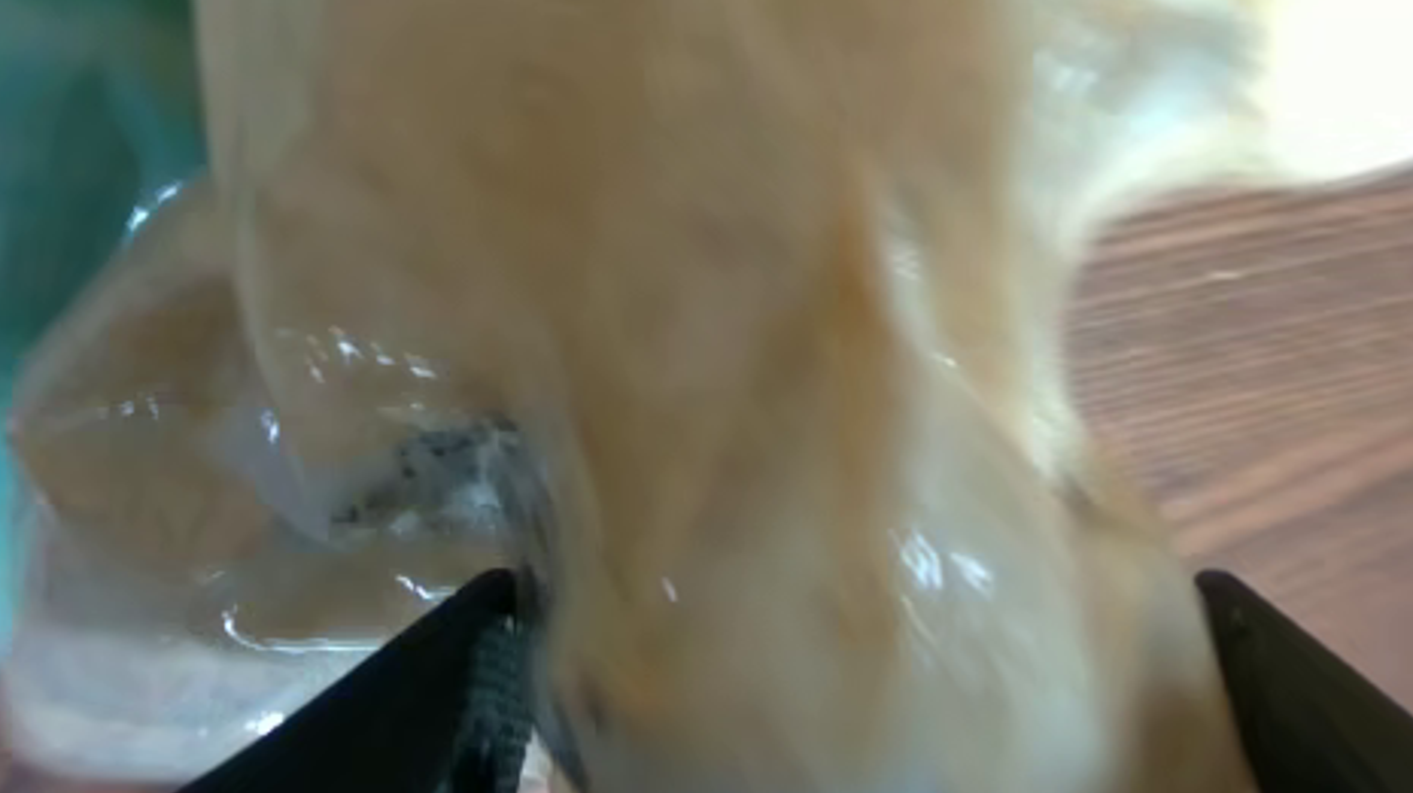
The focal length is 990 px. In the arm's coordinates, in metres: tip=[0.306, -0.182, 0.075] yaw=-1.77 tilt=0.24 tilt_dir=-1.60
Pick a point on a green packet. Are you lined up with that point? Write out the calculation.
Green packet: pixel (31, 74)
Spot straight below the gripper: (723, 277)
Offset right in the picture ≈ -0.091 m
Offset up in the picture ≈ 0.040 m
Picture right, in the arm's axes = (cos(yaw), sin(yaw)) = (cos(-1.77), sin(-1.77)) = (-0.198, -0.980)
Picture up, in the arm's axes = (-sin(yaw), cos(yaw)) = (0.980, -0.198)
Move = offset right × picture right + offset up × picture up = -0.091 × (-0.198, -0.980) + 0.040 × (0.980, -0.198) = (0.057, 0.081) m
Goal = tip + move = (0.306, -0.182) + (0.057, 0.081) = (0.363, -0.101) m
Length of the move = √(0.057² + 0.081²) = 0.099 m
Lined up (within 0.02 m)? 0.099 ≥ 0.02, so no
